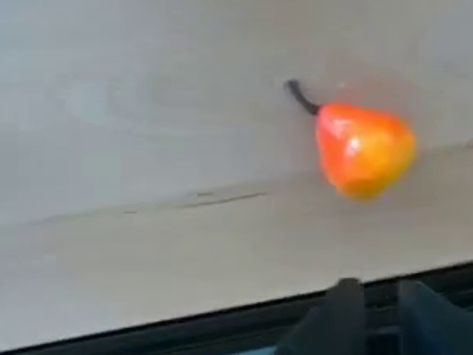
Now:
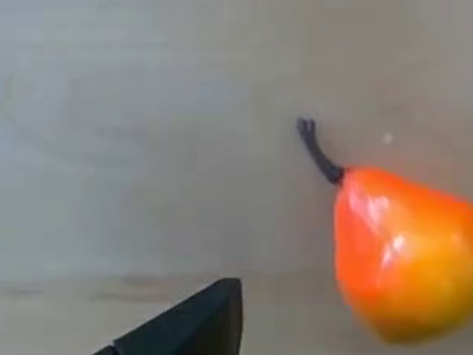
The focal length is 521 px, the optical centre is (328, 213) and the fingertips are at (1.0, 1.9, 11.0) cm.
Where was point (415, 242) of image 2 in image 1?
[363, 139]
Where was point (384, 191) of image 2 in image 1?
[343, 115]
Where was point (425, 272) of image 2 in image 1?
[372, 154]
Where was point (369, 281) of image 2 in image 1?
[340, 166]
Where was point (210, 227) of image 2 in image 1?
[241, 153]
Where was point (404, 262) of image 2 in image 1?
[359, 151]
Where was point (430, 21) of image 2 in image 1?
[353, 12]
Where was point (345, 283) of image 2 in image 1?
[327, 170]
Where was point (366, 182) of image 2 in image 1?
[332, 111]
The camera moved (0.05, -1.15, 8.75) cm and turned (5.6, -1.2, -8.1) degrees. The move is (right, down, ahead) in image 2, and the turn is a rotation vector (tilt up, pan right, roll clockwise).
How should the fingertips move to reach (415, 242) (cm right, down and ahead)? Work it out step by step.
In image 1: (363, 139)
Lens distortion: small
Corrected for the turn = (363, 139) rotated by (-5.6, 1.2, 8.1) degrees = (380, 197)
Shift in y = 197 - 242 = -45 px
Pixels from centre = 197 - 213 = -16 px
Depth = (focal length * move down - pixels from centre * move ahead) / shift = (521 * (-1.15) - (-16) * 8.75) / (-45) = (-599.15 - (-140)) / (-45) = -459.15 / (-45) = 10.2 cm
Right of the camera = (x - centre x) * depth / focal length = (415 - 328) * 10.2 / 521 = 1.7 cm
Down from the camera = (y - centre y) * depth / focal length = (242 - 213) * 10.2 / 521 = 0.6 cm
From the fingertips = (right, down, depth) - fingertips = (1.7, 0.6, 10.2) - (1.0, 1.9, 11.0) = (0.7, -1.3, -0.8) cm
Is that point where the fingertips would close? maybe
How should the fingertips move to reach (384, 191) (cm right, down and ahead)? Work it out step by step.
In image 1: (343, 115)
Lens distortion: small
Corrected for the turn = (343, 115) rotated by (-5.6, 1.2, 8.1) degrees = (364, 170)
Shift in y = 170 - 191 = -21 px
Pixels from centre = 170 - 213 = -43 px
Depth = (focal length * move down - pixels from centre * move ahead) / shift = (521 * (-1.15) - (-43) * 8.75) / (-21) = (-599.15 - (-376.25)) / (-21) = -222.9 / (-21) = 10.6 cm
Right of the camera = (x - centre x) * depth / focal length = (384 - 328) * 10.6 / 521 = 1.1 cm
Down from the camera = (y - centre y) * depth / focal length = (191 - 213) * 10.6 / 521 = -0.4 cm
From the fingertips = (right, down, depth) - fingertips = (1.1, -0.4, 10.6) - (1.0, 1.9, 11.0) = (0.1, -2.3, -0.4) cm
Is that point where the fingertips would close? no
